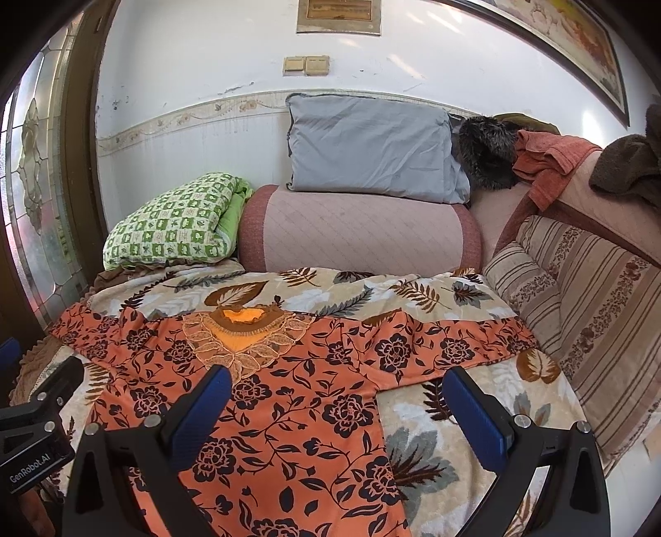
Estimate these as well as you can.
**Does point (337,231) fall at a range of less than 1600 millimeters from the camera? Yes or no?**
Yes

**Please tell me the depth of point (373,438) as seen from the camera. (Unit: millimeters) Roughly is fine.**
About 300 millimeters

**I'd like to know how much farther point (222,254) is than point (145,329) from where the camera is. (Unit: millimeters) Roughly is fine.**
About 226 millimeters

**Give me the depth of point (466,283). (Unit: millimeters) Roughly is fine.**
About 698 millimeters

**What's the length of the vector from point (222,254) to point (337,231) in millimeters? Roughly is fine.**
About 336 millimeters

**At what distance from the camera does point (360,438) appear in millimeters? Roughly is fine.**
About 299 millimeters

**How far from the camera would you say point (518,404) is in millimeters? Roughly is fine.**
About 331 millimeters

